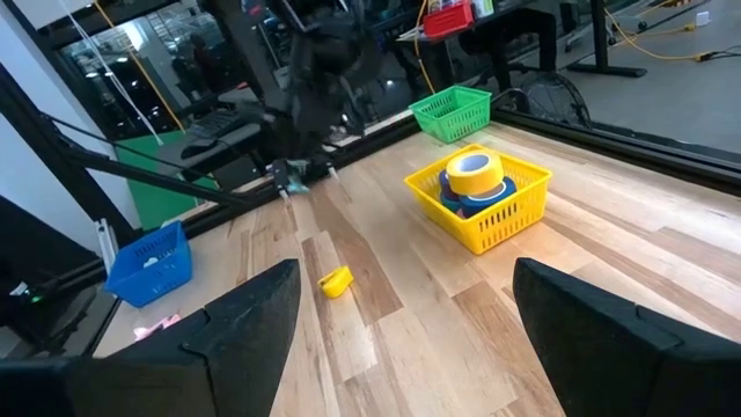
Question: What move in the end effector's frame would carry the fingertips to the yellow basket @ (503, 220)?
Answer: Measured from the fingertips in gripper coordinates, the yellow basket @ (503, 220) lies 11.9 cm to the right, 9.1 cm down and 26.2 cm forward.

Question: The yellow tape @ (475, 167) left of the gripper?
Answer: No

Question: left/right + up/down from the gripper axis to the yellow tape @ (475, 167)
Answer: The sideways and vertical offset from the gripper's axis to the yellow tape @ (475, 167) is 10.2 cm to the right and 5.0 cm down.

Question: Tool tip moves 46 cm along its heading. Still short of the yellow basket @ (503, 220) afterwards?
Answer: No

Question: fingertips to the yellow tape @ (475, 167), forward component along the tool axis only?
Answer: Estimated 32.2 cm.

